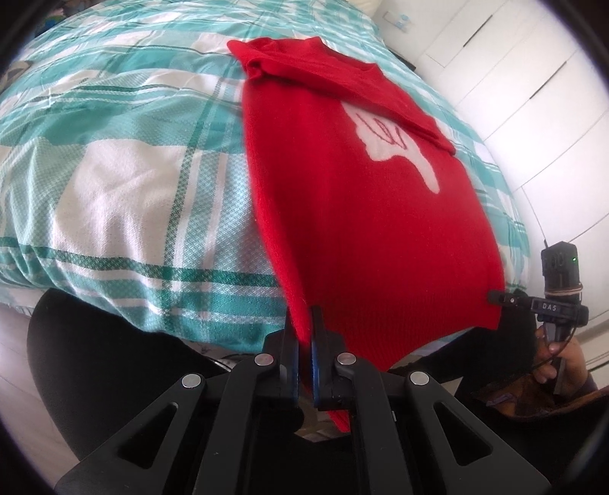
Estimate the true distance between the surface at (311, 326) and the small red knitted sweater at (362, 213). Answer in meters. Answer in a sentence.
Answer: The real-world distance between the surface at (311, 326) and the small red knitted sweater at (362, 213) is approximately 0.091 meters.
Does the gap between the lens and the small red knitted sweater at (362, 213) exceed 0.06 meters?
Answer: Yes
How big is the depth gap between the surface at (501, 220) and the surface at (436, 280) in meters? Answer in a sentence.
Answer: Along the optical axis, the surface at (501, 220) lies beyond the surface at (436, 280) by 0.166 meters.
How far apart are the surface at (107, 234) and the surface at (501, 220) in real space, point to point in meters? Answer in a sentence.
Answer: The distance from the surface at (107, 234) to the surface at (501, 220) is 0.544 meters.
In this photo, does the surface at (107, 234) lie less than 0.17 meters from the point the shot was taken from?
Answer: Yes
